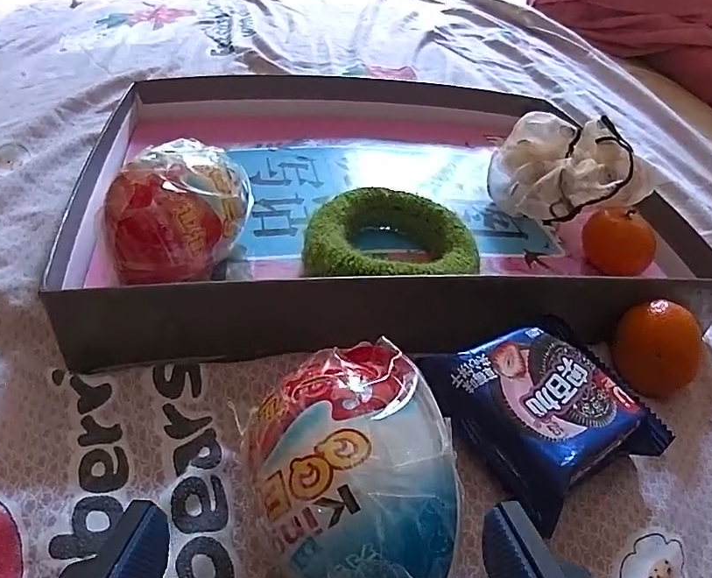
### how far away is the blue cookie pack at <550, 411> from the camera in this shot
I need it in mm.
Its depth is about 151 mm.

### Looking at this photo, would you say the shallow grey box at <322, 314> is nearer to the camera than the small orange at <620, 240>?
Yes.

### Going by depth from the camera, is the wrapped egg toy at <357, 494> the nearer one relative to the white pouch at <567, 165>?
Yes.

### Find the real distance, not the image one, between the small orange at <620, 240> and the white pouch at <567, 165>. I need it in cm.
Close to 4.3 cm.

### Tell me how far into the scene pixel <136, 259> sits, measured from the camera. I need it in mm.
The depth is 175 mm.

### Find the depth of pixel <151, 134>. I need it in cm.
The camera is 31.5 cm from pixel <151, 134>.

